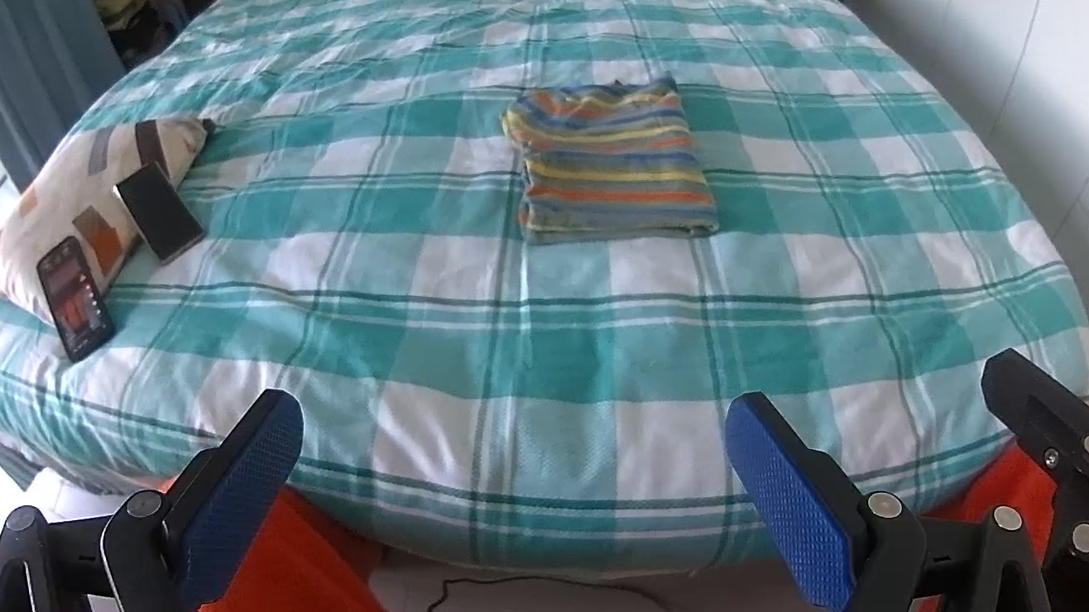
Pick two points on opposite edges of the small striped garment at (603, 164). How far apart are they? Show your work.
Real span ≈ 18.7 cm
Edges: (523, 172), (697, 155)
Span in the image = √((697 - 523)² + (172 - 155)²) = 175 px
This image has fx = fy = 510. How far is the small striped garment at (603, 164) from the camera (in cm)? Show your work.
Distance = focal length × real span / span in the image = 510 × 18.7 / 175 = 54.5 cm
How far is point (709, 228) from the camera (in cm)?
46.1
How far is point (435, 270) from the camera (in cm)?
46.6
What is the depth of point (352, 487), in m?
0.33
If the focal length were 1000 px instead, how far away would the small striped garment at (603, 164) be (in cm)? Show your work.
Distance = focal length × real span / span in the image = 1000 × 18.7 / 175 = 106.9 cm
